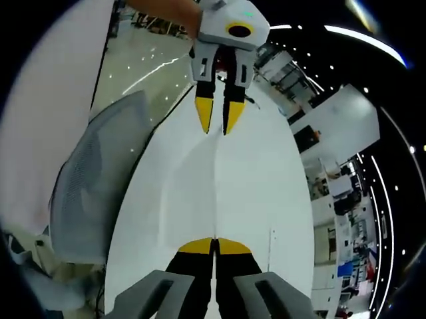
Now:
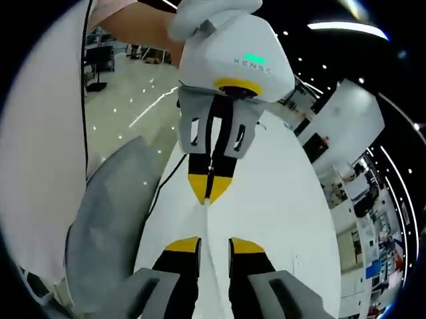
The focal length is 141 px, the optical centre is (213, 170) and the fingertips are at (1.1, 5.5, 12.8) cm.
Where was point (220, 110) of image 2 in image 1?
[224, 54]
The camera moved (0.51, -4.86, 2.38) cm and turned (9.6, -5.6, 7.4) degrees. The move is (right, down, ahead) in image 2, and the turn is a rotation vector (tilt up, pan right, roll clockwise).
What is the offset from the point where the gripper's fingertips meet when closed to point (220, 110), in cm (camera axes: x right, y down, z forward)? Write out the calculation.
Same point in image 1: (224, 54)
Lens distortion: too large to triangulate
Depth ≈ 13.3 cm
Right of the camera ≈ 0.7 cm
Down from the camera ≈ -6.0 cm
From the fingertips = (right, down, depth) - fingertips = (0.7, -6.0, 13.3) - (1.1, 5.5, 12.8) = (-0.4, -11.5, 0.5) cm
Would closing now pinch that exact spot? no
